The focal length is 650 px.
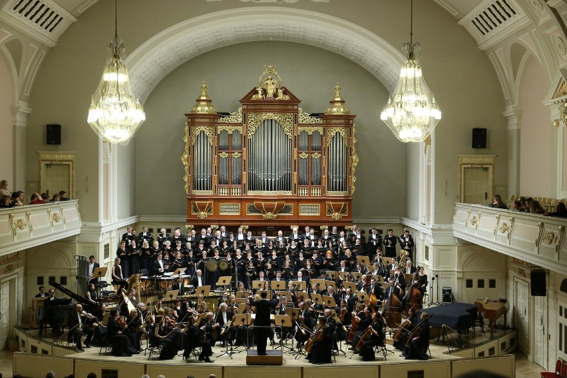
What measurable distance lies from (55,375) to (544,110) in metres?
13.1

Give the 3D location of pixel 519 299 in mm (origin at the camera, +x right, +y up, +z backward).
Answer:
(6079, -2838, -16797)

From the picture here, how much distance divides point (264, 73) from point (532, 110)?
8.02 m

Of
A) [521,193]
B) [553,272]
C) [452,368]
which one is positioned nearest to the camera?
[452,368]

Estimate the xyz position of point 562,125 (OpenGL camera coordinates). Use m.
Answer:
(6.37, 1.45, -14.88)

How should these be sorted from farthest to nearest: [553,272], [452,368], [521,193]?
1. [521,193]
2. [553,272]
3. [452,368]

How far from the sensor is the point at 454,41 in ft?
59.5

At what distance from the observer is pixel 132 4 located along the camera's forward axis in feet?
60.2

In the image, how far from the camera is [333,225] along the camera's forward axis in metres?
20.8

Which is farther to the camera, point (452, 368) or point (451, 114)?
point (451, 114)

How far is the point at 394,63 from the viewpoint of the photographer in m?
18.4

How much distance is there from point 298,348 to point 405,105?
18.7 feet

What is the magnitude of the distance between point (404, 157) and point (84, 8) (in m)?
11.2

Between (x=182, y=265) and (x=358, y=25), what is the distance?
830 cm

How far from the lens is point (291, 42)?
21984 millimetres

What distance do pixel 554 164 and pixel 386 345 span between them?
5792 millimetres

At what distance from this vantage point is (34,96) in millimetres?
18297

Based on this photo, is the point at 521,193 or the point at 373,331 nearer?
the point at 373,331

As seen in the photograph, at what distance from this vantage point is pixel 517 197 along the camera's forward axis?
675 inches

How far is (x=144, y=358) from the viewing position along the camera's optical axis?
13.7 meters

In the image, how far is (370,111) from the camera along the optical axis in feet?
72.7

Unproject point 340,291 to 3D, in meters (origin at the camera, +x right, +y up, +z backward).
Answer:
(1.35, -2.43, -15.52)

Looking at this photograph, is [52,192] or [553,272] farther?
[52,192]
